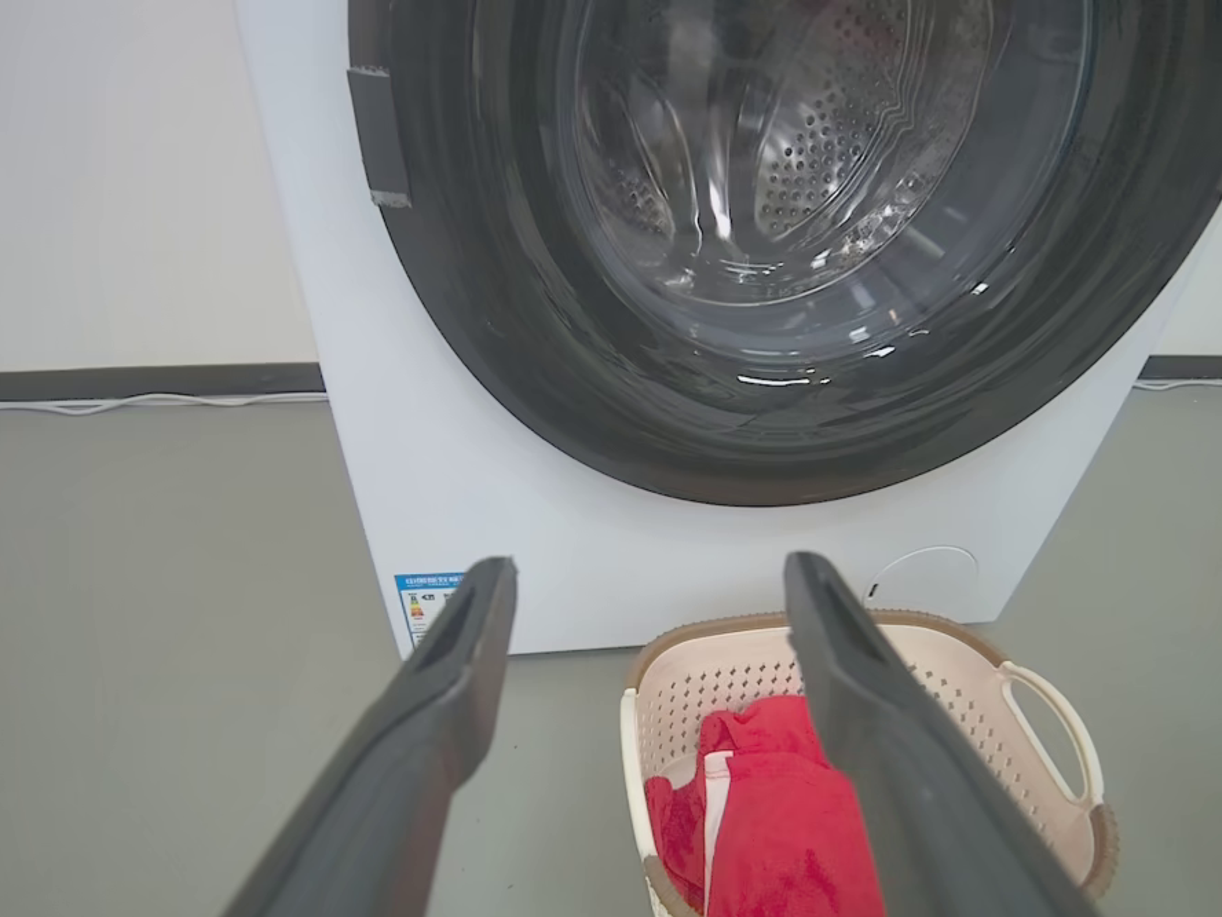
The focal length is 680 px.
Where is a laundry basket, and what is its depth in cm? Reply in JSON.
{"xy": [713, 665], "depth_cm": 51.5}
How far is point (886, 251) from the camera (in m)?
0.461
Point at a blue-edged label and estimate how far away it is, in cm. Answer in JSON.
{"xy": [425, 589], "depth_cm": 56.0}
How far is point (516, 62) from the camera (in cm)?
33.1
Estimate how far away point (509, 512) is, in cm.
52.0
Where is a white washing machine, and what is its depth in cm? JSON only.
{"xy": [745, 249], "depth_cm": 45.2}
